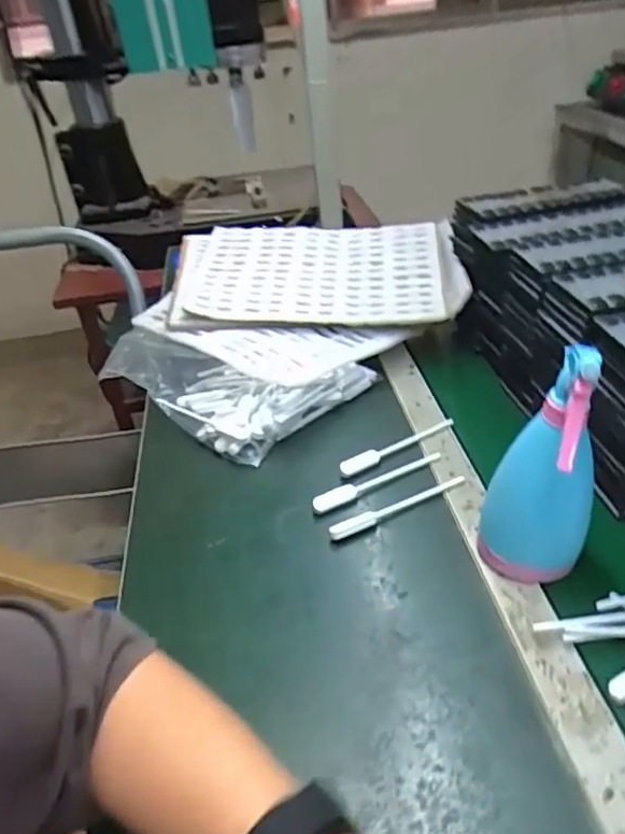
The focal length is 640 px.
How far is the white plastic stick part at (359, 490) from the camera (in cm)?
62.4
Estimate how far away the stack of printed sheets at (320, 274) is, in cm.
84.9
